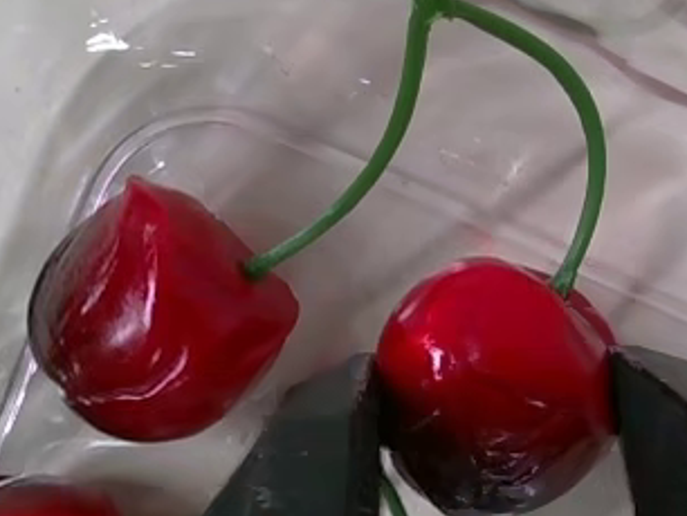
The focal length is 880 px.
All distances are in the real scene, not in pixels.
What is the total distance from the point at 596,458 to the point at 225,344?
0.148ft

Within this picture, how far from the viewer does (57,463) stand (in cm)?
13.4

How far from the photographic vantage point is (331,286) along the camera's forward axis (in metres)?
0.123

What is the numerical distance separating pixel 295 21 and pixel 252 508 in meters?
0.077

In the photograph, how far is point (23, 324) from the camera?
0.449 feet

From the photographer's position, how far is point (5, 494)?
118 mm

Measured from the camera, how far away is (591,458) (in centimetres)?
9.6

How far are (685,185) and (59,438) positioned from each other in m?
0.097

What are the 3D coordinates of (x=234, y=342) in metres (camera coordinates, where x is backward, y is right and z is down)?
(-0.106, -0.013, 0.010)

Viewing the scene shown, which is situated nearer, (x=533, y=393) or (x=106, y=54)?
(x=533, y=393)

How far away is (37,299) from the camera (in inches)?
4.47

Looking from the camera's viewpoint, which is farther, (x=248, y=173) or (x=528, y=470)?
(x=248, y=173)

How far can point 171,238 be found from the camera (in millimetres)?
104

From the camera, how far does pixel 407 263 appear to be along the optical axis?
4.75 inches

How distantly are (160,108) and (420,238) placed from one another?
43 mm

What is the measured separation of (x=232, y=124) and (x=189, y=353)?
39 mm

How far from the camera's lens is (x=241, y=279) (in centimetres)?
10.8

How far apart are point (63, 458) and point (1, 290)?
0.027 metres

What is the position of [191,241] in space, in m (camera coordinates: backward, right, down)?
(-0.105, -0.018, -0.002)

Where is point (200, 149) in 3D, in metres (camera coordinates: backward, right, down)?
(-0.130, -0.020, -0.015)
